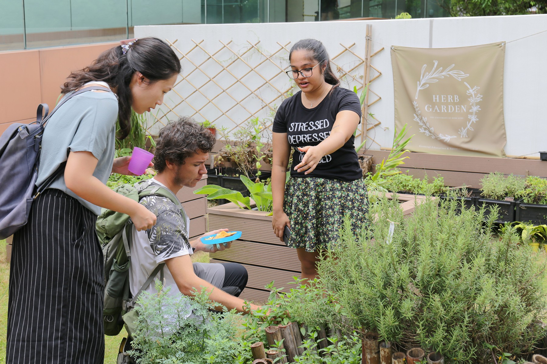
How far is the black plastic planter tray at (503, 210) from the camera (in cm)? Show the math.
Opposite edges: (475, 208), (514, 213)
Real size ≈ 33.1 cm
Size in pixels = √((514 - 475)² + (213 - 208)²) = 39 px
Focal length ≈ 490 px
Distance = focal length · real size / size in pixels = 490 · 33.1 / 39 = 415.9 cm
